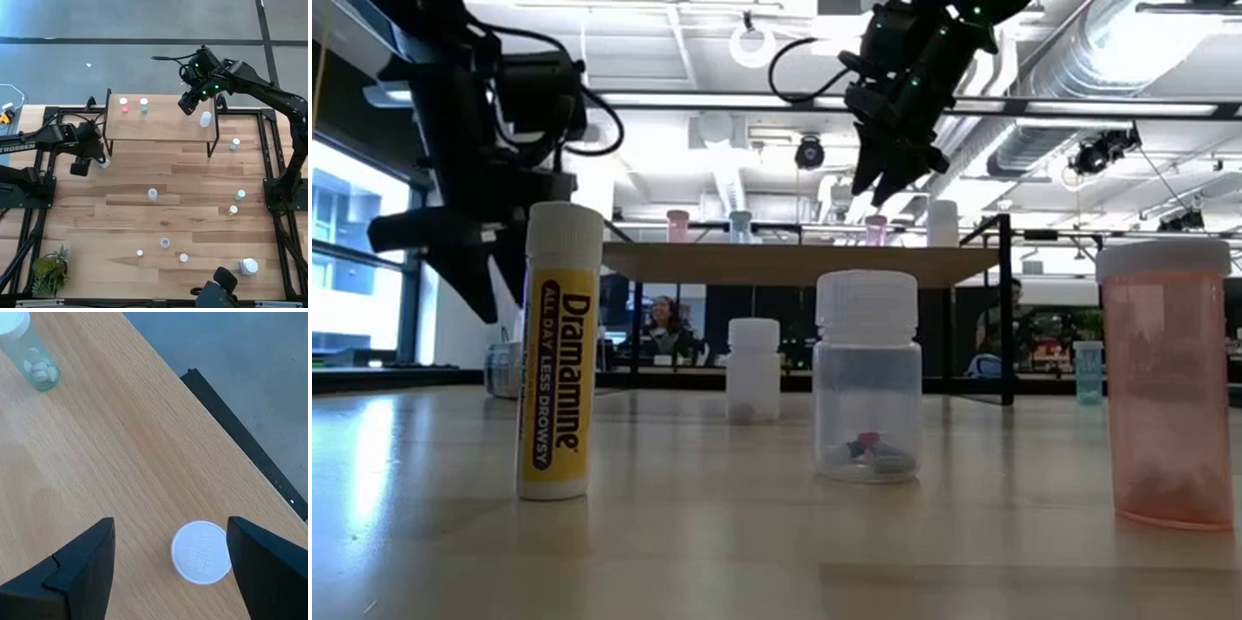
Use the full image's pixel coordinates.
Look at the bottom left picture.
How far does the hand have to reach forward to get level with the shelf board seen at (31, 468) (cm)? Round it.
10 cm

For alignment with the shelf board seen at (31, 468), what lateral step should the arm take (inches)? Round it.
Left 4 in

